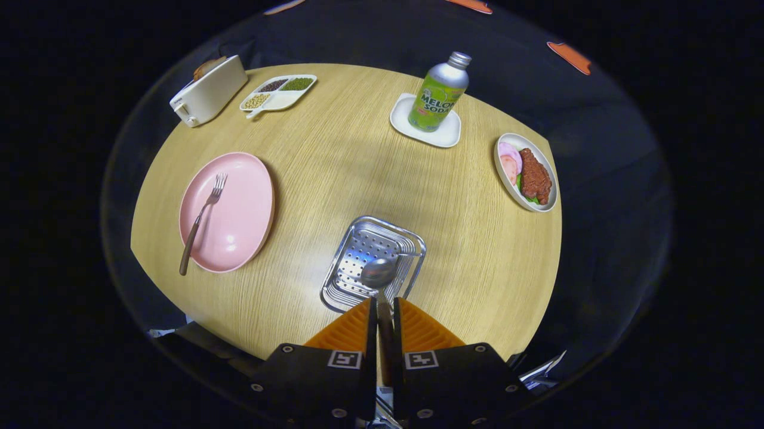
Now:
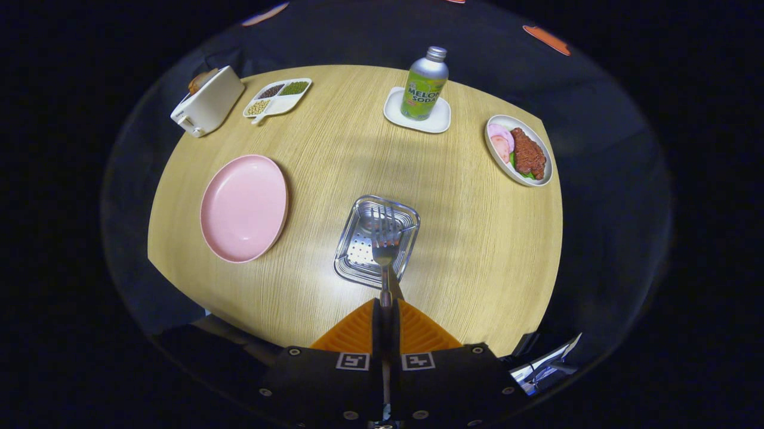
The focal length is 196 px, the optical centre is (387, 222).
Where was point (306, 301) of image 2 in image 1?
[288, 320]
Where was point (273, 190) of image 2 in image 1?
[258, 194]
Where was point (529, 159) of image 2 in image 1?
[536, 183]
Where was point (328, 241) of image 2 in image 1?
[316, 258]
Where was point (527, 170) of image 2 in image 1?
[533, 194]
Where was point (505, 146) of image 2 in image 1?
[513, 167]
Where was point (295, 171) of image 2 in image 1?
[286, 176]
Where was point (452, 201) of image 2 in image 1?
[454, 223]
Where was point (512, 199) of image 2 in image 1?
[515, 223]
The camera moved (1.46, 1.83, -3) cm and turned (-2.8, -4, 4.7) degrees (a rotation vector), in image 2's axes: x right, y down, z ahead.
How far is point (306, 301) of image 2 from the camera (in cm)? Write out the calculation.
Match in image 1: (288, 320)
Lens distortion: too large to triangulate
Depth by eye ≈ 26.9 cm
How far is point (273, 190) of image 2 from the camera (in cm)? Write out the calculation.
Match in image 1: (258, 194)
Lens distortion: too large to triangulate
Depth by eye ≈ 27.8 cm
